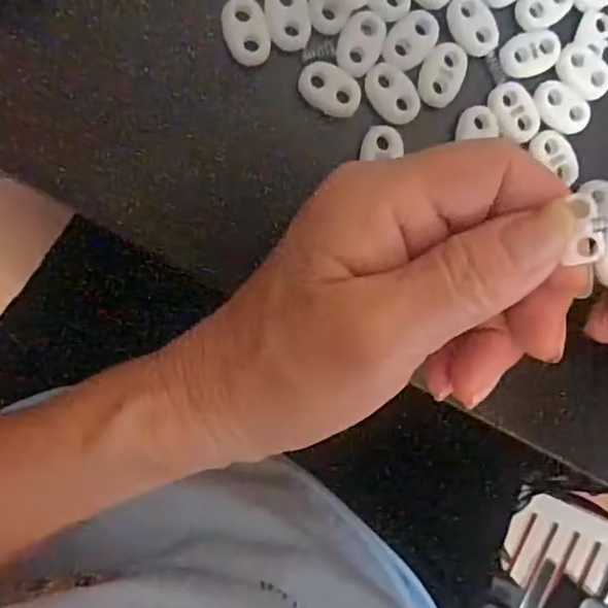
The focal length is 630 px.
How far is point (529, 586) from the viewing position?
0.715 m

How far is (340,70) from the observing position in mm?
220

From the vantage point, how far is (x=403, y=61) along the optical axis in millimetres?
225

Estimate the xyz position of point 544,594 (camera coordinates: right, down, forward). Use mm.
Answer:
(272, 328, 714)

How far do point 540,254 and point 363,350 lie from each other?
5.2cm

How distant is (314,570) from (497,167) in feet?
0.692

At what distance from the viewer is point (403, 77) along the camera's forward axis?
224 mm

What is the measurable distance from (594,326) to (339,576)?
0.175 m

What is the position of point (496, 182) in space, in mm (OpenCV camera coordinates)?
(50, -31, 164)

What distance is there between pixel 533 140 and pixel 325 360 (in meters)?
0.132

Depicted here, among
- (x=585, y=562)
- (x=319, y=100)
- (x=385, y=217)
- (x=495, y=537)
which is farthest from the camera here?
(x=585, y=562)

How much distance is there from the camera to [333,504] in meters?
0.352

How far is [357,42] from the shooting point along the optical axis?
0.724 feet

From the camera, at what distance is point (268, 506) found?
304mm

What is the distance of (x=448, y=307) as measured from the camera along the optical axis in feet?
0.515

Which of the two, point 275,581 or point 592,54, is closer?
point 592,54

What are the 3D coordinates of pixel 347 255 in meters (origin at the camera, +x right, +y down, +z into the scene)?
(0.011, -0.012, 0.158)

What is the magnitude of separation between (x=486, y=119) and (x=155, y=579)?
21.1cm

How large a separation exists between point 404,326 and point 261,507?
0.176m

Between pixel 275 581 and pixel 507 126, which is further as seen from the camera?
pixel 275 581

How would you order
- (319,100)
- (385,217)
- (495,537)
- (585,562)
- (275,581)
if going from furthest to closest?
(585,562) → (495,537) → (275,581) → (319,100) → (385,217)

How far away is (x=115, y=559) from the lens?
235 mm
